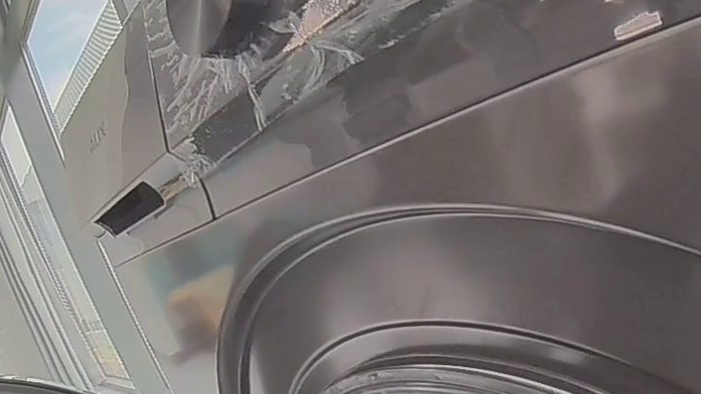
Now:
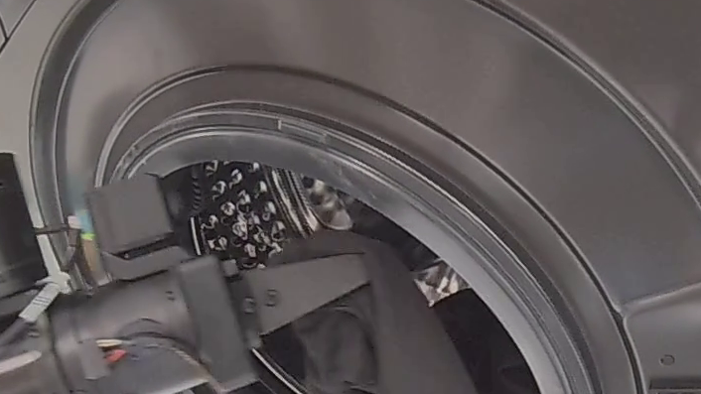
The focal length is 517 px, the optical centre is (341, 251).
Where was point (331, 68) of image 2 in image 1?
[681, 380]
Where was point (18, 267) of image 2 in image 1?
moved
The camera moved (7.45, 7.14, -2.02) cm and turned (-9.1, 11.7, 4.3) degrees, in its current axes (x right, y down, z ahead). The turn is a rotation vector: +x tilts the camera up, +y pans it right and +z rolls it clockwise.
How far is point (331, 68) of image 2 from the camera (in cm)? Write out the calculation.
Match in image 1: (681, 380)
Lens distortion: too large to triangulate
Estimated depth ≈ 17.2 cm
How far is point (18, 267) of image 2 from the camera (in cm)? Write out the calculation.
Match in image 1: it moved, so can't triangulate
Estimated depth ≈ 19.5 cm
